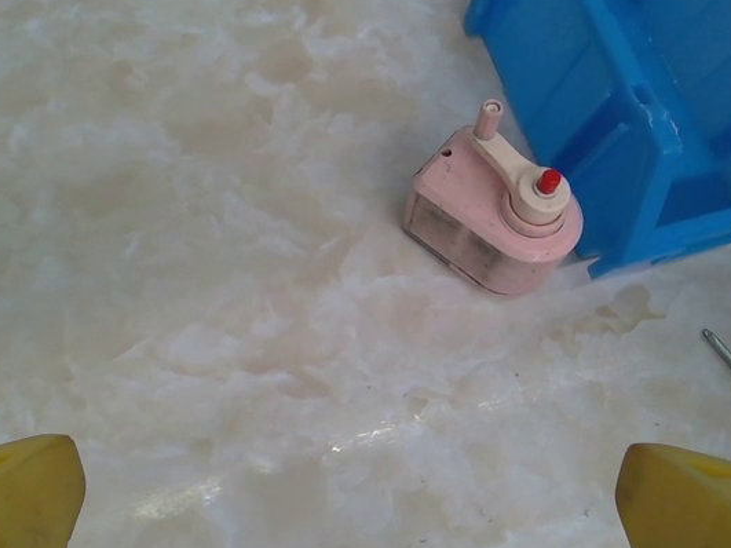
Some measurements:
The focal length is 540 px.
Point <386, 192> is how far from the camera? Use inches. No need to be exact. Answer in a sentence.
The range from the camera to point <386, 192> is 14 in.
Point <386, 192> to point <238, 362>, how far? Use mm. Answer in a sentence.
The direct distance between point <386, 192> and point <238, 362> works out to 141 mm.
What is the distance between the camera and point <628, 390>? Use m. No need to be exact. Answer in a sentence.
Point <628, 390> is at a depth of 0.33 m.
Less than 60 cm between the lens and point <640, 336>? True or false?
True.
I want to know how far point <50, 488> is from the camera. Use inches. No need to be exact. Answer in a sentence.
The distance from the camera to point <50, 488> is 3 in.
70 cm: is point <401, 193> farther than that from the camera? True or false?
False.
